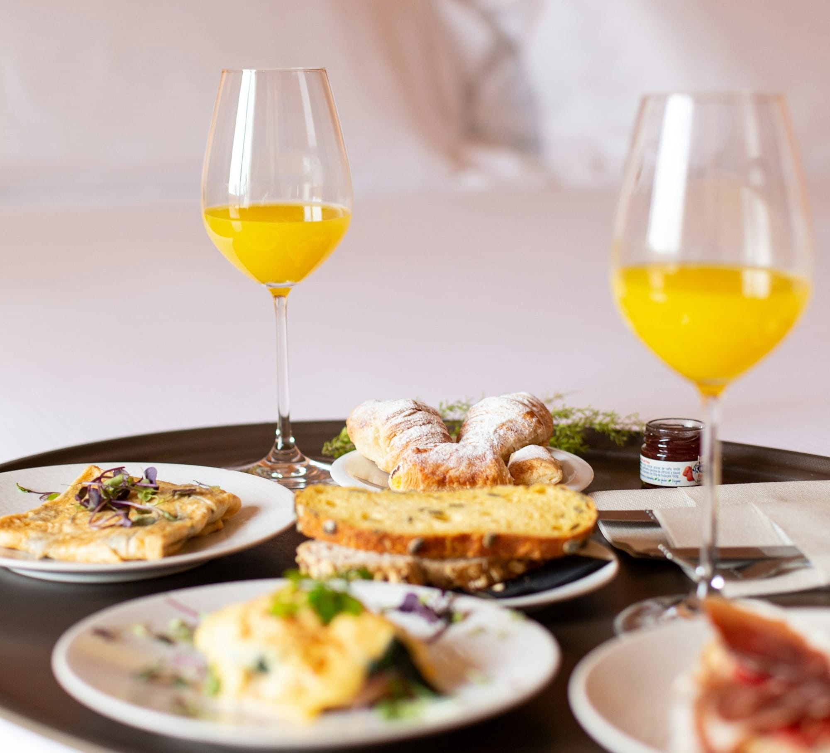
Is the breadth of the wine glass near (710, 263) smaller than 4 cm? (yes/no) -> no
